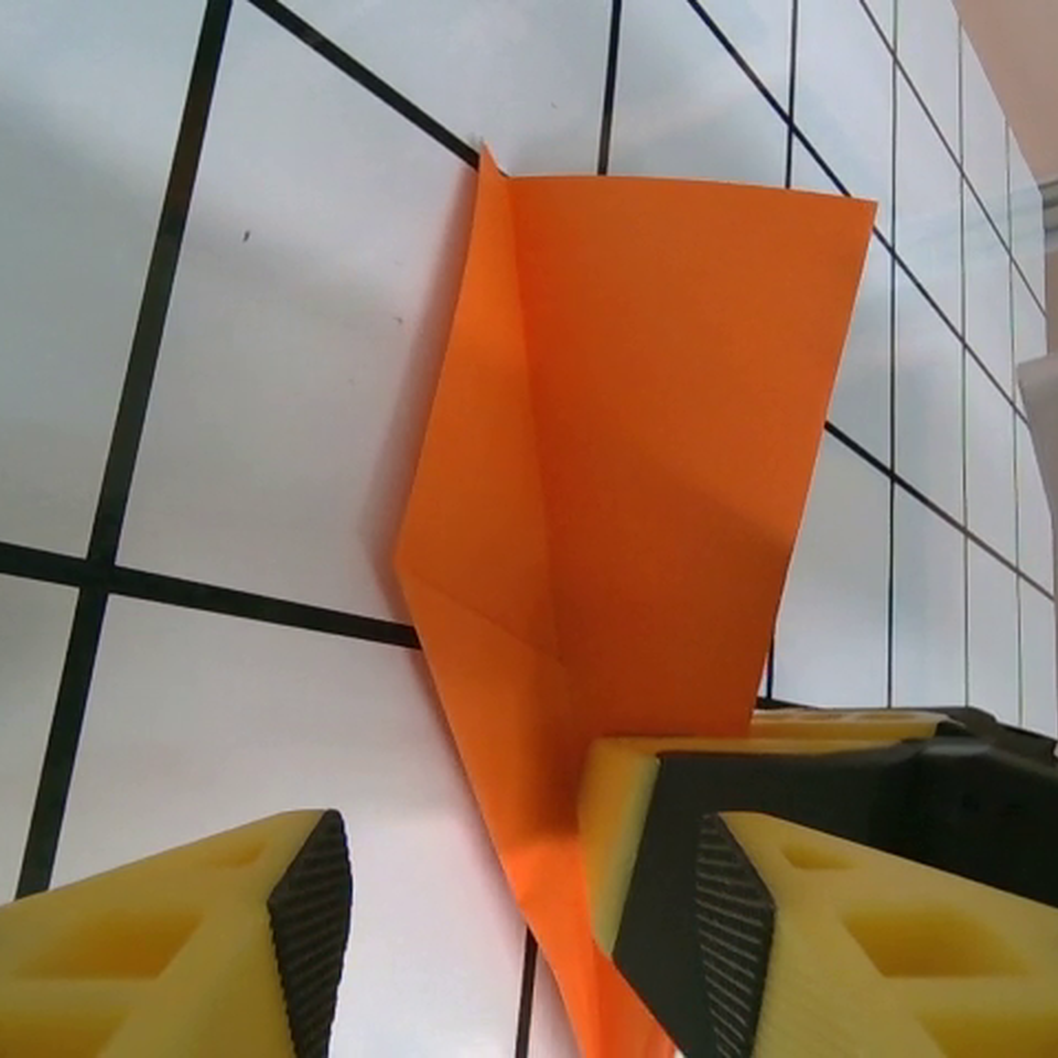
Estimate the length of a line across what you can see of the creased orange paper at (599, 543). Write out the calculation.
Actual size ≈ 14.3 cm
Endpoints: (520, 907), (679, 181)
Size in pixels = √((679 − 520)² + (907 − 181)²) = 743 px
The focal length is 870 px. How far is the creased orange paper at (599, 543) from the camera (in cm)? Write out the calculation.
Distance = focal length × actual size ÷ size in pixels = 870 × 14.3 ÷ 743 = 16.7 cm
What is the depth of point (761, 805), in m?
0.127
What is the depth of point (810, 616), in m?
0.285
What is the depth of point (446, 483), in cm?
16.4
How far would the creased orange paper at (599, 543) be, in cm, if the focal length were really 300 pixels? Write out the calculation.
Distance = focal length × actual size ÷ size in pixels = 300 × 14.3 ÷ 743 = 5.8 cm
